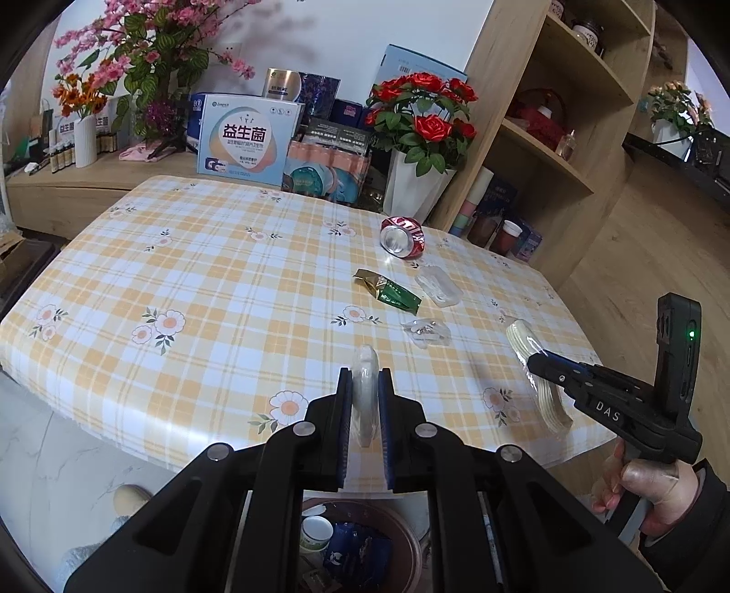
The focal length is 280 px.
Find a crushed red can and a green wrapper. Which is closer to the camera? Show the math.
Crushed red can: pixel (401, 233), depth: about 50.2 cm
Green wrapper: pixel (383, 289), depth: about 42.3 cm
Depths: 42.3 < 50.2
Closer to the camera: green wrapper
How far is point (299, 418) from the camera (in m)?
0.25
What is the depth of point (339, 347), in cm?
33.1
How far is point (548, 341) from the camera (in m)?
0.50
